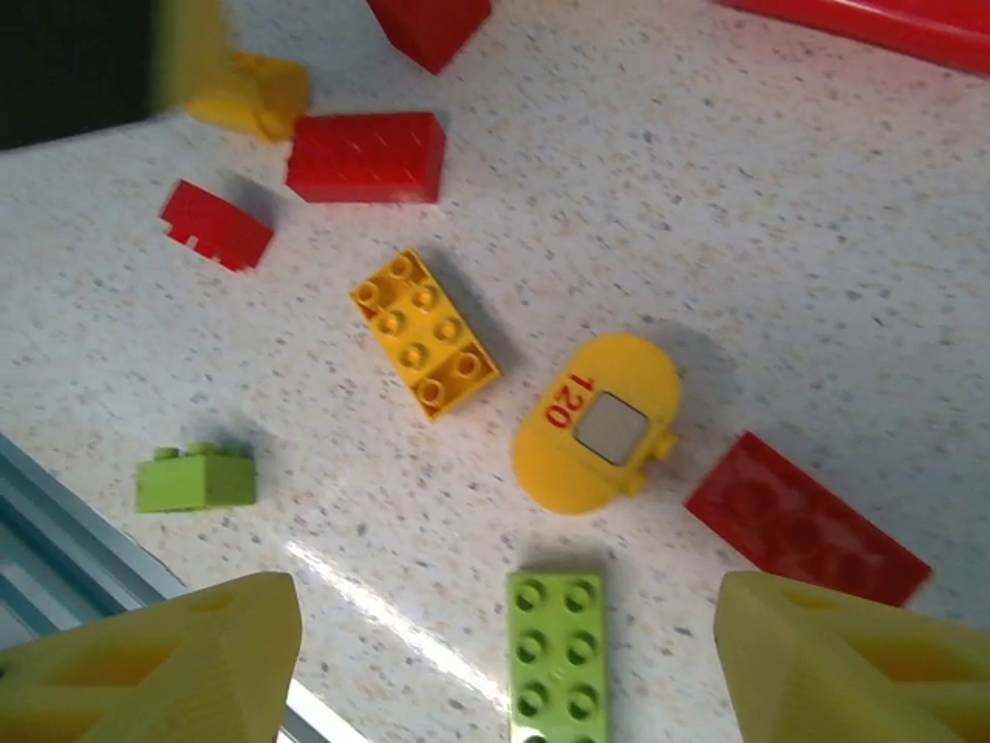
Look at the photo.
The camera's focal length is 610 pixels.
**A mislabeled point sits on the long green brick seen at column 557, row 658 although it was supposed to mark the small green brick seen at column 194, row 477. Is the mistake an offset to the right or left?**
right

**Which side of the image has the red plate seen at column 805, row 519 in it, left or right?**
right

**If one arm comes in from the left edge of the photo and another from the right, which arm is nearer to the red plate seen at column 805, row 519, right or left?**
right

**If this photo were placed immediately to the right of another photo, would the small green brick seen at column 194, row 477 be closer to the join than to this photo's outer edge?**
yes

